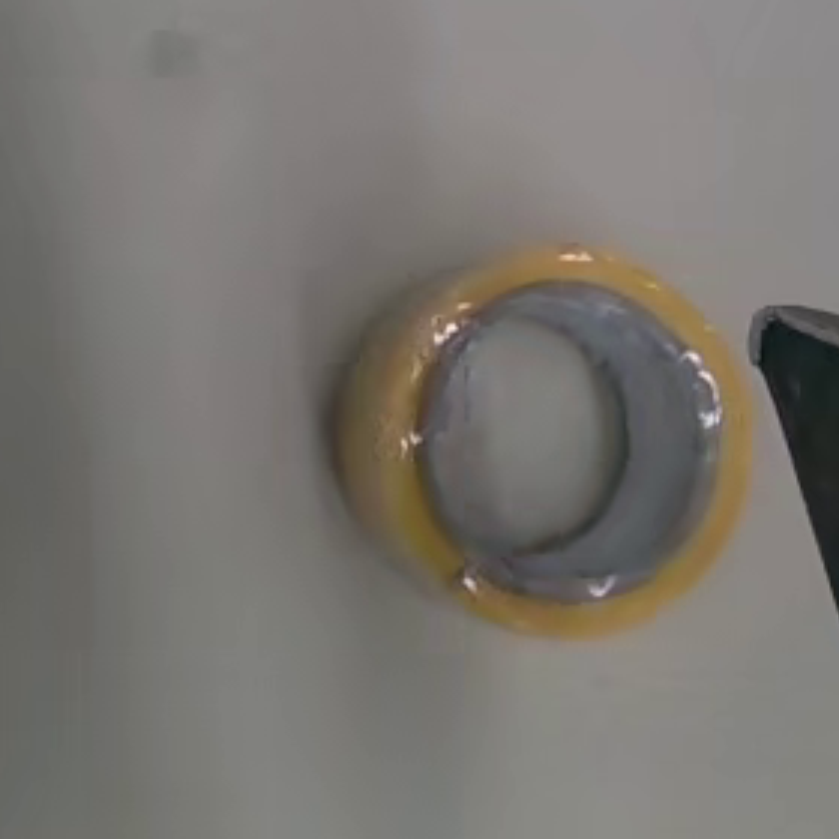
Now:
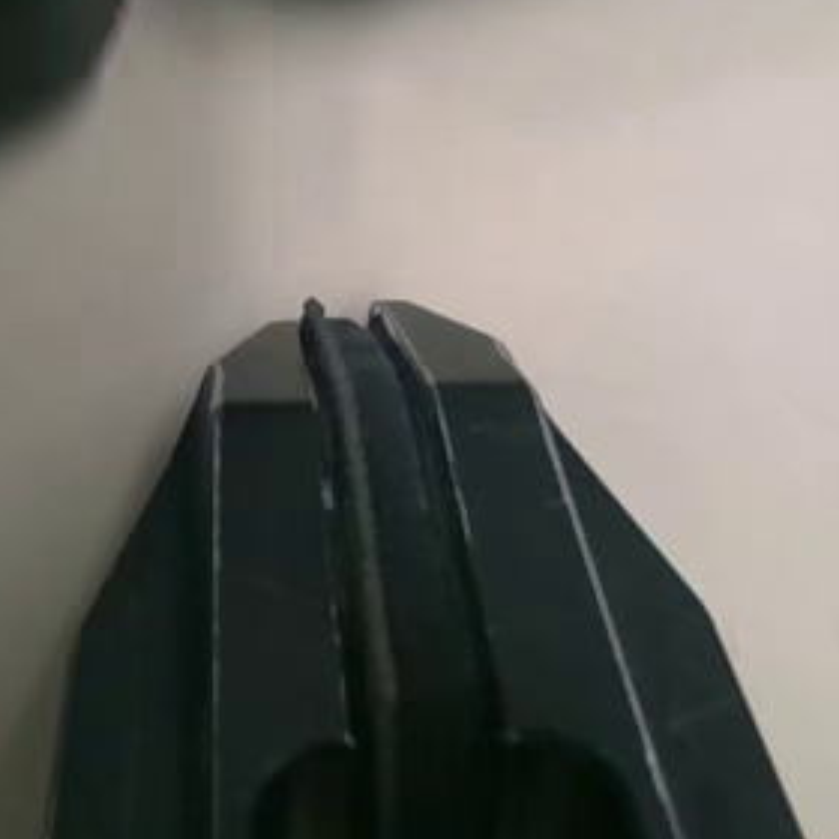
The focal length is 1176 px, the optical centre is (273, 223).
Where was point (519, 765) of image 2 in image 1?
on the gripper
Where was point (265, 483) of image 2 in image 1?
on the gripper
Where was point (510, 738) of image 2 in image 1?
on the gripper
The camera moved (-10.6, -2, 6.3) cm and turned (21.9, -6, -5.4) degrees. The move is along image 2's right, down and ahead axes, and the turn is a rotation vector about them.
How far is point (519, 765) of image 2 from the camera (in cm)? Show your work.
In image 1: it moves with the camera, so can't triangulate
Estimated depth ≈ 5.7 cm
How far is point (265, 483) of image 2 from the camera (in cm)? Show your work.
In image 1: it moves with the camera, so can't triangulate
Estimated depth ≈ 6.7 cm
